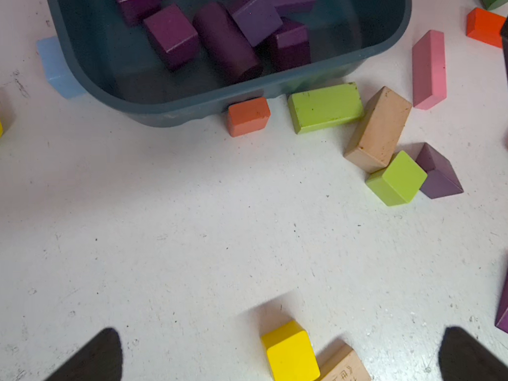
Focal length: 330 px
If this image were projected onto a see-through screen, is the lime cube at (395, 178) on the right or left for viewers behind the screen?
left
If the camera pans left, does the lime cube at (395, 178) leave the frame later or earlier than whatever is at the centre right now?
earlier
